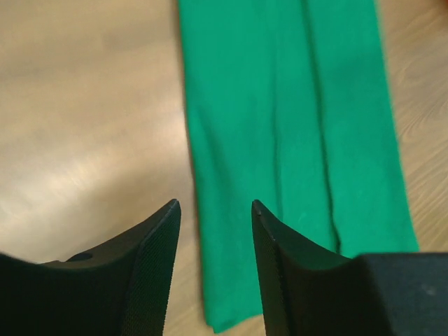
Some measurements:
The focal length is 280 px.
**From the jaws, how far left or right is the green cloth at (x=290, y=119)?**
Right by 7cm.

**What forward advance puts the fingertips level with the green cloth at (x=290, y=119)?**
13cm.

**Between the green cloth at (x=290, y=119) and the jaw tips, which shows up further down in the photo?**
The jaw tips.

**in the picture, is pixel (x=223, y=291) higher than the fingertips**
No.

